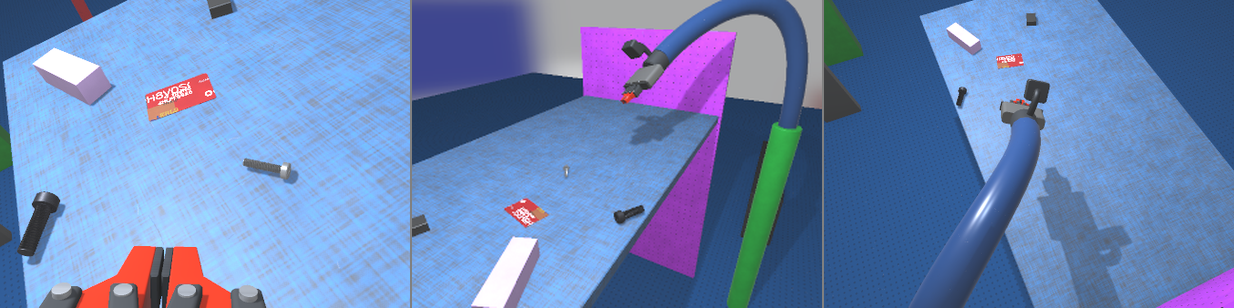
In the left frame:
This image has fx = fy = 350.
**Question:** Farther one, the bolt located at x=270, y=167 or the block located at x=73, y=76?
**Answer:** The block.

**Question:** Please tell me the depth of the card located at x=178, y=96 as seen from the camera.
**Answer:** Approx. 17.2 inches.

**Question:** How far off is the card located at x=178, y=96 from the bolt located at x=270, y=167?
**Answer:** Approx. 6.6 inches.

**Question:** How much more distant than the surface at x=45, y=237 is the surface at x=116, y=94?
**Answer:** Approx. 4.8 inches.

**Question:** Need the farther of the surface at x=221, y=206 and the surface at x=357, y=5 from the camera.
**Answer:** The surface at x=357, y=5.

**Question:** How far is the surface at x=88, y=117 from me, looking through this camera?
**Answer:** Approx. 18.1 inches.

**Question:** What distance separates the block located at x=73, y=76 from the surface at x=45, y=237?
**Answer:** Approx. 8.5 inches.

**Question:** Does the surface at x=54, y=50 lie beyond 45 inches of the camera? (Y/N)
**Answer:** N.

